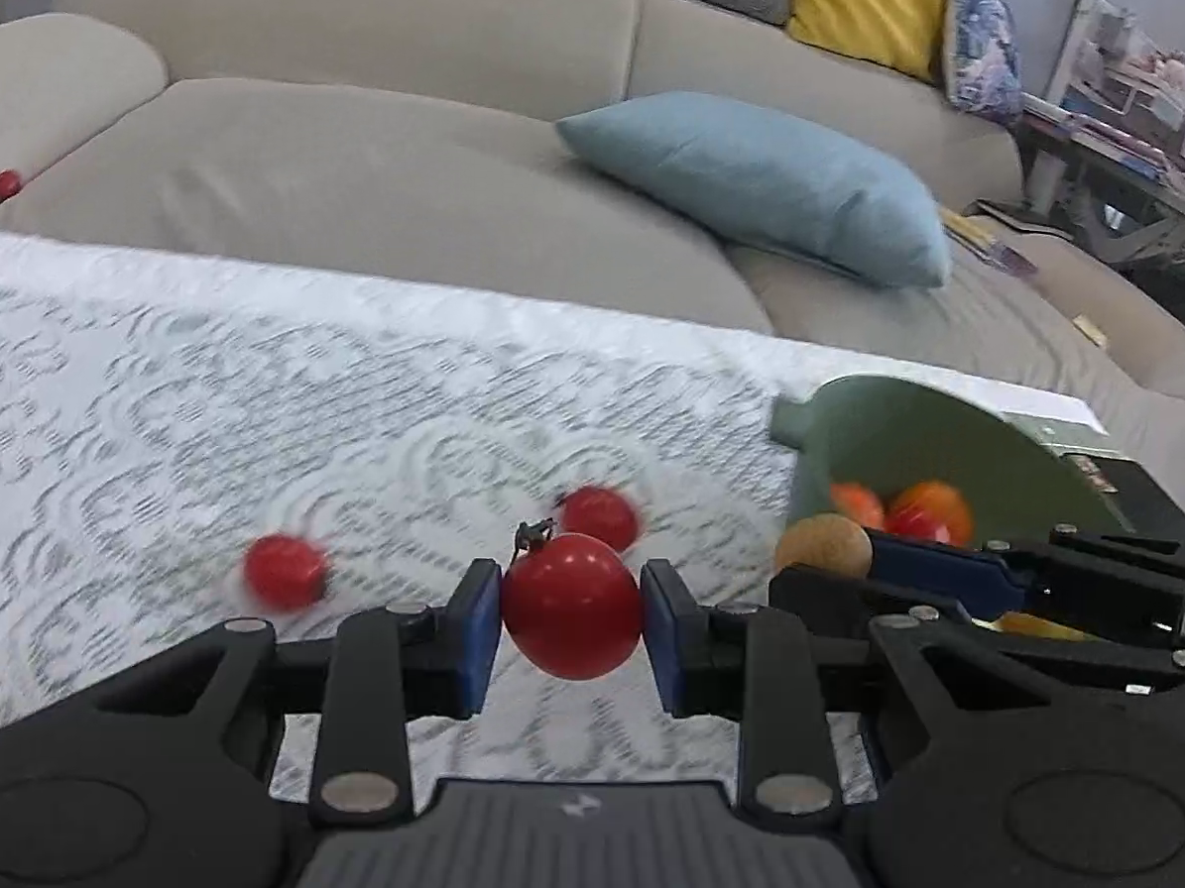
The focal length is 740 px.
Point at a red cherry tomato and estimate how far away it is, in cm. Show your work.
Position in the image: (572, 601)
Edge pixels: (532, 548), (614, 668)
Apparent span = √((614 − 532)² + (668 − 548)²) = 145 px
Physical span ≈ 2.9 cm
Depth = focal length × physical span ÷ apparent span = 740 × 2.9 ÷ 145 = 14.8 cm
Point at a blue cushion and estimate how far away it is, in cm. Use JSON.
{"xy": [770, 180], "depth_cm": 73.8}
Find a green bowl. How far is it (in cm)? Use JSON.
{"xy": [886, 435], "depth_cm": 36.7}
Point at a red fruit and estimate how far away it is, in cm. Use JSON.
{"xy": [286, 570], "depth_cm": 23.8}
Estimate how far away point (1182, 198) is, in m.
1.06
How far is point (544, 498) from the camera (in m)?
0.34
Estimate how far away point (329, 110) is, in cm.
79.0
